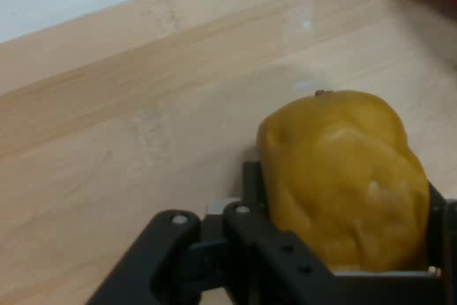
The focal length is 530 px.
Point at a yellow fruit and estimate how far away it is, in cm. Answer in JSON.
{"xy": [347, 183], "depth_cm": 13.8}
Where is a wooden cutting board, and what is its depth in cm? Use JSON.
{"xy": [117, 115], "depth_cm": 21.5}
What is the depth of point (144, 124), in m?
0.215
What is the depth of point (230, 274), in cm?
13.4
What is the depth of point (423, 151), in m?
0.219
